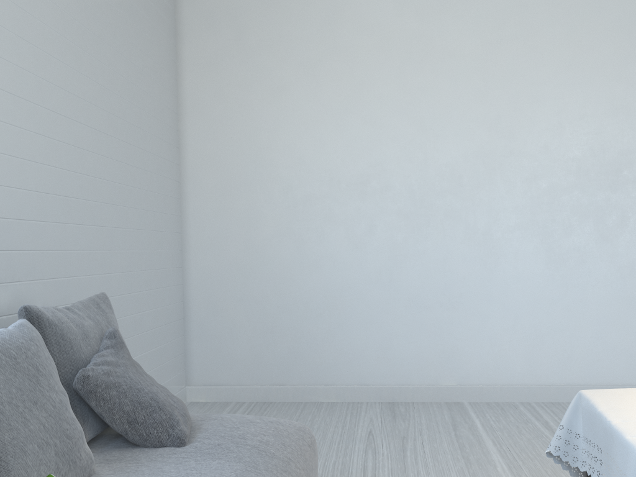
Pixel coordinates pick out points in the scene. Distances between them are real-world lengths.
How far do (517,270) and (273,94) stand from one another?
2.50 metres

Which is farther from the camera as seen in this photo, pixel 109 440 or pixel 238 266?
pixel 238 266

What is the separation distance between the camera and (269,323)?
4.70 meters

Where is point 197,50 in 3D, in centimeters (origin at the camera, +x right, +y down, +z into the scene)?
(-104, -172, 478)

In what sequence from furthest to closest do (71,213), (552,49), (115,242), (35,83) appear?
1. (552,49)
2. (115,242)
3. (71,213)
4. (35,83)

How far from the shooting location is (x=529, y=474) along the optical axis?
120 inches

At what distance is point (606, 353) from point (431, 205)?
182 centimetres

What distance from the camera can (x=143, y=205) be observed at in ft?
13.2

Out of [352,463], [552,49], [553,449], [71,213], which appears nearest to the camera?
[553,449]

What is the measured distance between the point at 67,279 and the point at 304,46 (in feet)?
9.20

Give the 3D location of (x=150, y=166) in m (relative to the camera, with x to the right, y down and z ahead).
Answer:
(-1.27, -0.63, 4.18)

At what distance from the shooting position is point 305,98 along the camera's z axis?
467 cm

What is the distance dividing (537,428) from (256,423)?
230cm

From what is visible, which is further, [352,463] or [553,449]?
[352,463]

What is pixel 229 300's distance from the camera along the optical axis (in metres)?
4.74

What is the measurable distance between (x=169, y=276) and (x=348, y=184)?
1657 mm

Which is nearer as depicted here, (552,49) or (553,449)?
(553,449)

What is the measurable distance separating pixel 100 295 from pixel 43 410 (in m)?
1.00

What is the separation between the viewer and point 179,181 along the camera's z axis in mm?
4790

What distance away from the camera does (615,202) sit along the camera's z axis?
4397 mm

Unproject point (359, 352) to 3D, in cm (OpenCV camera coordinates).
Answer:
(35, 87, 462)

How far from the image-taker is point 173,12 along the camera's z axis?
476 cm

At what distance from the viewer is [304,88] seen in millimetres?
4672
